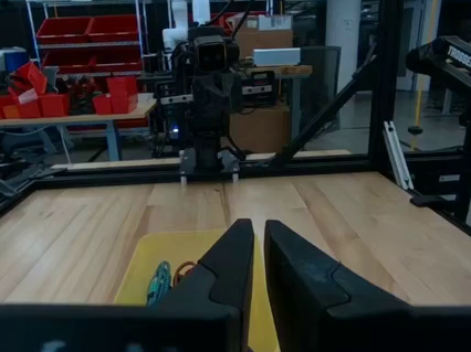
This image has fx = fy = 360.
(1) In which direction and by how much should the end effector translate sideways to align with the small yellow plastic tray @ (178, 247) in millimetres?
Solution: 72 millimetres to the left
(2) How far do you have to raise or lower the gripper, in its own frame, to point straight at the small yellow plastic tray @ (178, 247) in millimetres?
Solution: 163 millimetres down
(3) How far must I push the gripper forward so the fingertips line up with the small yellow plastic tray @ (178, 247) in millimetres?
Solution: 266 millimetres
